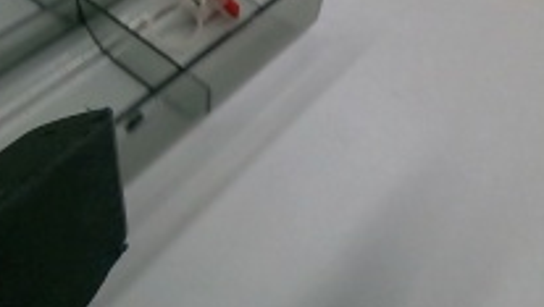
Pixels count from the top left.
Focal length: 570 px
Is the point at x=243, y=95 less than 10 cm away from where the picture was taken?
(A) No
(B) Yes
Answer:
(A)
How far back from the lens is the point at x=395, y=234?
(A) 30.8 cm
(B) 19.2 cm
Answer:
(B)
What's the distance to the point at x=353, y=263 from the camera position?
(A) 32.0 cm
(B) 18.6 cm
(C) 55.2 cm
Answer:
(B)
